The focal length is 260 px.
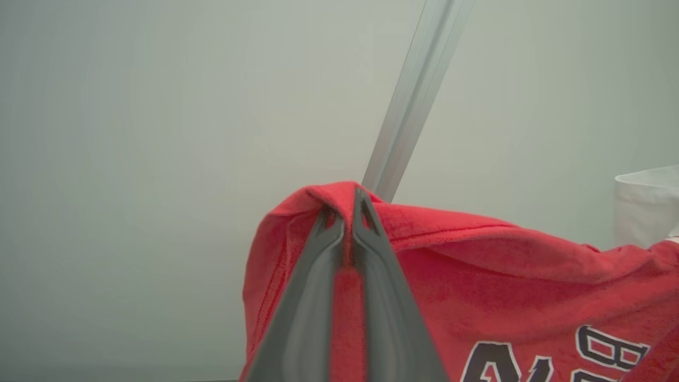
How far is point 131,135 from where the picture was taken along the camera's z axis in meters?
0.29

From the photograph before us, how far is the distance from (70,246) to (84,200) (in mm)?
74

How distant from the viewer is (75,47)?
0.783 ft

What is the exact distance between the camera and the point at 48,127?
259 mm

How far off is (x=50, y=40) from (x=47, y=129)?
0.09 metres

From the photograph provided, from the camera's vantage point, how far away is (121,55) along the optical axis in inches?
10.04

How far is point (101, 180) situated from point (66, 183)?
36 millimetres

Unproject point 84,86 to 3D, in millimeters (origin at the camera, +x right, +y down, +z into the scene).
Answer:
(-259, -100, 256)

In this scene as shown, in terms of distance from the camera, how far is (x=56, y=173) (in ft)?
0.92

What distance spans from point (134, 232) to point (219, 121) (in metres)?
0.19

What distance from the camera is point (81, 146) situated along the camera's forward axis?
0.28 metres

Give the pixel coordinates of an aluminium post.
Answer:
(414, 95)

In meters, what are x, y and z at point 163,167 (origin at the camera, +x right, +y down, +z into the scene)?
(-0.215, -0.020, 0.318)

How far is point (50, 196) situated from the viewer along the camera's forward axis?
287 millimetres

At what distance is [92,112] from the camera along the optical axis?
0.27 m
